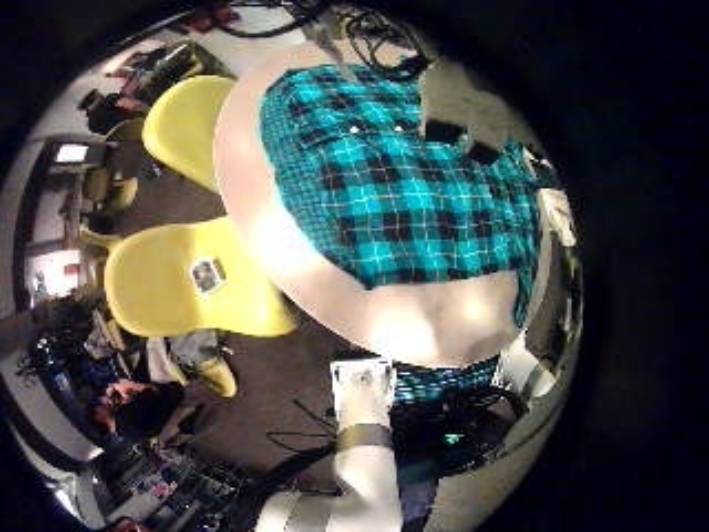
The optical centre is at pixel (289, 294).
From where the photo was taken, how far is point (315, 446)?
4.317 ft

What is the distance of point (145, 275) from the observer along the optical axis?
53.6 centimetres

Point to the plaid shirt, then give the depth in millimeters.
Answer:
(399, 189), 174 millimeters

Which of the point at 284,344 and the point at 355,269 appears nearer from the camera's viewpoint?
the point at 355,269

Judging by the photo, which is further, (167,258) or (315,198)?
(167,258)

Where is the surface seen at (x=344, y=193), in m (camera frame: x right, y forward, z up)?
(0.076, 0.197, 0.137)

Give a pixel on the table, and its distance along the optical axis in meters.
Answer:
(333, 289), 0.244 meters

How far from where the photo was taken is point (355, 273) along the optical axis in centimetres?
20.9

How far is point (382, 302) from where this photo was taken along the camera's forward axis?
0.225 meters

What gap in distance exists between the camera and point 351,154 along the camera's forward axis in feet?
0.604

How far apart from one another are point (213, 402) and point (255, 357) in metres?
0.564

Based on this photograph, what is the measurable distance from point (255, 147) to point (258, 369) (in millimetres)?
1414

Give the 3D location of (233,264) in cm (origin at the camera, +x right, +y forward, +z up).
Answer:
(-22.5, 65.6, 12.4)

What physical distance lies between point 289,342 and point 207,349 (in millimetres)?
600

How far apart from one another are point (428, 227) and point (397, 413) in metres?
0.420

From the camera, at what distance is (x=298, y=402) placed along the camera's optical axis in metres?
0.418

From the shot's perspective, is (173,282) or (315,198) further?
(173,282)

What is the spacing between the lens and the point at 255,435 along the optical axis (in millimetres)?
1564

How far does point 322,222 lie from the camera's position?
0.217m
